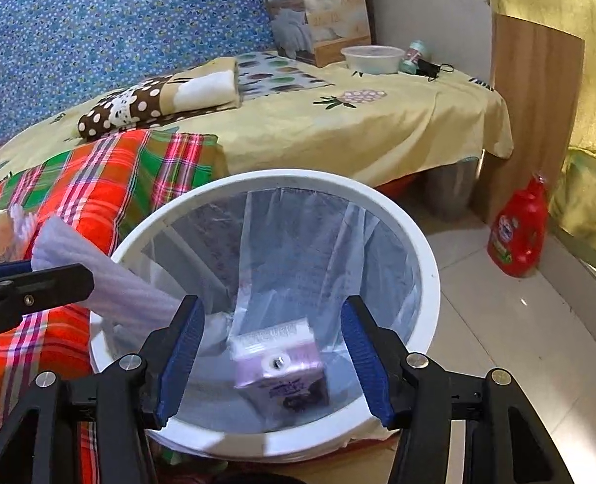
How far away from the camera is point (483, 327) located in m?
0.669

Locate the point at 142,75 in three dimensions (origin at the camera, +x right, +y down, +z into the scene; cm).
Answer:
(-72.2, -79.0, 114.6)

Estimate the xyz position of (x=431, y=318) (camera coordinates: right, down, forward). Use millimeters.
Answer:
(76, 43, 156)

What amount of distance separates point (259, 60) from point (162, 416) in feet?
4.516

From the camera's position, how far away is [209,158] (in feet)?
1.714

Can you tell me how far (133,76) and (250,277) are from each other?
1349 mm

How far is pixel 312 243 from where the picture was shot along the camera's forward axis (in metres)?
0.305

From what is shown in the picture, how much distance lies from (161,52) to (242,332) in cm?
138.1

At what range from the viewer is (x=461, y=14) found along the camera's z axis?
25.15 inches

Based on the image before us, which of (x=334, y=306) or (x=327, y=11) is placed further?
(x=327, y=11)

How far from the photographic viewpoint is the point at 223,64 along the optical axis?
0.731m

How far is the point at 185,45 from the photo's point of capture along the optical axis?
3.717ft

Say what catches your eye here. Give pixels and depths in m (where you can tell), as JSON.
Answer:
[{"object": "red detergent bottle", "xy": [518, 231], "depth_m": 0.691}, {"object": "wooden board", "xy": [532, 98]}, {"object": "lilac foam net sleeve", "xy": [119, 280]}, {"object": "white round bin", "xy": [419, 245], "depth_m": 0.197}, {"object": "purple drink carton", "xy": [282, 368]}]

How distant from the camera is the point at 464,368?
0.603 meters

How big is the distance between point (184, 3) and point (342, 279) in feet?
4.701

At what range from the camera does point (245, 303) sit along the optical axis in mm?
345

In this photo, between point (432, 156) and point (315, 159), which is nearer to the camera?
point (315, 159)
